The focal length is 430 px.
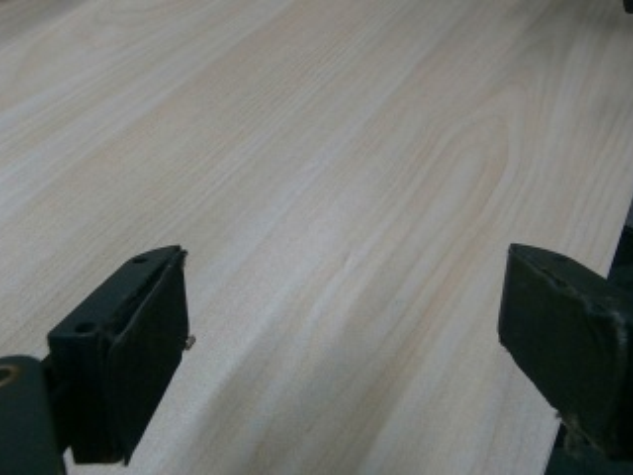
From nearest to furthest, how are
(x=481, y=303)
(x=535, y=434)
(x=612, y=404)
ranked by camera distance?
(x=612, y=404), (x=535, y=434), (x=481, y=303)

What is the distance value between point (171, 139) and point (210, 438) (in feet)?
0.38

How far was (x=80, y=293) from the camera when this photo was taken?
137 millimetres

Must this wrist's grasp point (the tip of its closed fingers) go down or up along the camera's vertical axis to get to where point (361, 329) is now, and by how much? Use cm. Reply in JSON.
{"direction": "down", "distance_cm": 2.2}

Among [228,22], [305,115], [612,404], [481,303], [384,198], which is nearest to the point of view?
[612,404]

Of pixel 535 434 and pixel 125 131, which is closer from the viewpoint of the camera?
pixel 535 434

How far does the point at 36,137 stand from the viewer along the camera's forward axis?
0.564 ft

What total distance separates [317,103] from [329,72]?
0.02 m

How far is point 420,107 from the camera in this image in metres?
0.20

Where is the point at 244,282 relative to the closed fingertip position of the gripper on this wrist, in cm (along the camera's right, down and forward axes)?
(-3.2, 0.7, 3.0)

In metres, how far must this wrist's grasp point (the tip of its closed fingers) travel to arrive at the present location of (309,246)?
0.04

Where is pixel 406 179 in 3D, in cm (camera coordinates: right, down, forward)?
(3.6, -2.3, 17.2)

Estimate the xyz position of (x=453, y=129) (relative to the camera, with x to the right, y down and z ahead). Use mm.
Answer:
(61, -48, 190)

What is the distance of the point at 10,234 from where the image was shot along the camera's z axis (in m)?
0.15

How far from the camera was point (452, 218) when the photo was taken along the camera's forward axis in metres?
0.16

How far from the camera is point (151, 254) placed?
9.3 centimetres

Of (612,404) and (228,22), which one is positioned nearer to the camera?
(612,404)

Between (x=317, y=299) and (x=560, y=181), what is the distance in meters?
0.12

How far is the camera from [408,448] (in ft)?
0.39

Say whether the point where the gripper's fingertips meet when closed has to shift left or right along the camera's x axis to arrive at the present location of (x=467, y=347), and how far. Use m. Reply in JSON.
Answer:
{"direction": "right", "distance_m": 0.040}

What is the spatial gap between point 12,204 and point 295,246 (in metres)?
0.10

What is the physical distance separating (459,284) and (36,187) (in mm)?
159

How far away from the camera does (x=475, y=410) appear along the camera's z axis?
0.13 metres

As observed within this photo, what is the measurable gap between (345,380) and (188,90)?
0.470ft

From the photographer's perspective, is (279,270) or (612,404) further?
(279,270)

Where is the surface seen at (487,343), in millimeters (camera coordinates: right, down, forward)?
(55, 34, 138)

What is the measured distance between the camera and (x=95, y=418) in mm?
64
